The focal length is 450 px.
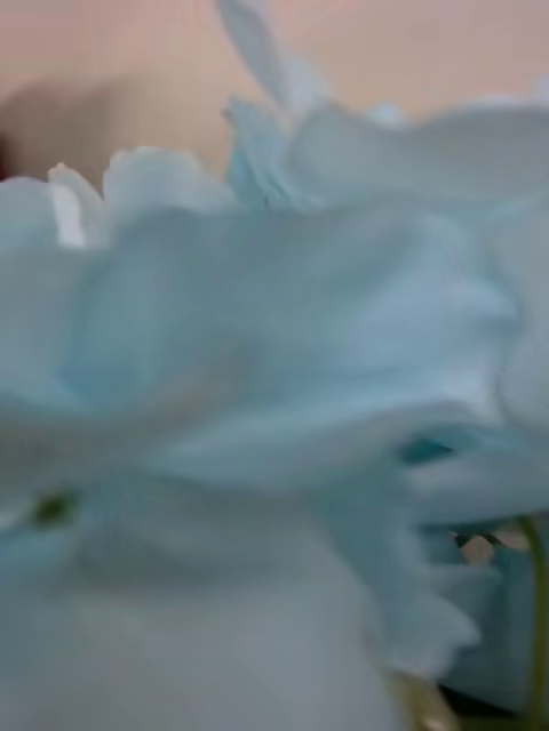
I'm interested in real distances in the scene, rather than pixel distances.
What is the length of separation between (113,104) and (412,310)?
9.2 cm

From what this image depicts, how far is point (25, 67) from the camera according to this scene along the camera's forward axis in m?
0.12

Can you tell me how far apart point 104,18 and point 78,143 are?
3.2 centimetres

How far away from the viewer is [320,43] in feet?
0.32

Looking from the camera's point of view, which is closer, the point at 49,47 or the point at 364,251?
the point at 364,251

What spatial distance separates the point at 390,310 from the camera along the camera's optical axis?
8.8 centimetres

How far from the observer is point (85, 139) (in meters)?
0.12

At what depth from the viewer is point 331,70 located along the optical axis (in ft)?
0.32

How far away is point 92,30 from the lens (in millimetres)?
116

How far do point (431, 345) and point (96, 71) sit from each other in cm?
11.0

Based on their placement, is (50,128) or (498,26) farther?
(50,128)

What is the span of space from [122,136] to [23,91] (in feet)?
0.12

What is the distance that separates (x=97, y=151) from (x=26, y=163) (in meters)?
0.02

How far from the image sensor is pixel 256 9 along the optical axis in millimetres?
102

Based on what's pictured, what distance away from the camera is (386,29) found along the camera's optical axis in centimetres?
9.4

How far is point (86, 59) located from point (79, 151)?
2.4 centimetres

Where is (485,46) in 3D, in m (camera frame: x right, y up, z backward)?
(0.044, 0.065, -0.090)

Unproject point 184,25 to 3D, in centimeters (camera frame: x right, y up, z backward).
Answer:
(-2.0, 8.3, -10.8)

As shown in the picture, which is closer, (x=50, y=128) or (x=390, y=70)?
(x=390, y=70)

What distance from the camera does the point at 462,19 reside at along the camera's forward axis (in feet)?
0.30

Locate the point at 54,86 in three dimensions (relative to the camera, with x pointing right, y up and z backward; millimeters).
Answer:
(-58, 76, -120)
